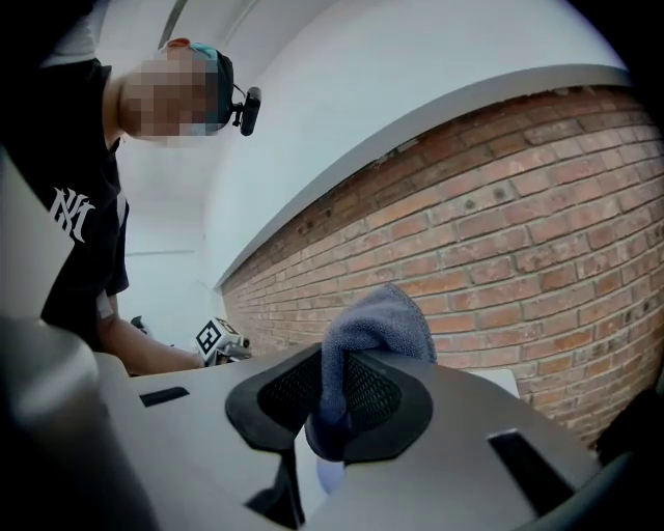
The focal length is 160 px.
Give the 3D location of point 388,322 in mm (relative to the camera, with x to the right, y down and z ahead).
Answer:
(35, 34, 89)

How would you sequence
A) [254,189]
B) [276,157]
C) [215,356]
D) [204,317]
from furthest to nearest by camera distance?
1. [204,317]
2. [254,189]
3. [276,157]
4. [215,356]

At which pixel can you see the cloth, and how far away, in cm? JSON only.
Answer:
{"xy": [366, 337], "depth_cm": 8.9}

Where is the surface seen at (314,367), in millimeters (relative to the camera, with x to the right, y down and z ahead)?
(-11, 65, 89)

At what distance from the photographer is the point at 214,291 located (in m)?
2.097

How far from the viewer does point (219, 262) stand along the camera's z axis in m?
1.414

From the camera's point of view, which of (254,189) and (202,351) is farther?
(254,189)

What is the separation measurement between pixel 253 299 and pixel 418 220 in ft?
4.224

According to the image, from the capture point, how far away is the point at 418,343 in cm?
8.8

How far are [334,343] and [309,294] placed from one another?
25.78 inches

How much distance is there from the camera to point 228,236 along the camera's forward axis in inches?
43.98

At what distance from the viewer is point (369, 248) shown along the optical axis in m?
0.511

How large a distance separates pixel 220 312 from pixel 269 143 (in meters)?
2.408

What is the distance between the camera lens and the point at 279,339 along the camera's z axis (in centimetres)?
98.1

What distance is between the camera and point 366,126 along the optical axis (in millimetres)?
327

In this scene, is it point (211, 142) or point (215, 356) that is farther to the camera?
point (211, 142)

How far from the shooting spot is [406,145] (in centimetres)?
38.8

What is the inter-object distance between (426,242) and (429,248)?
0.060ft
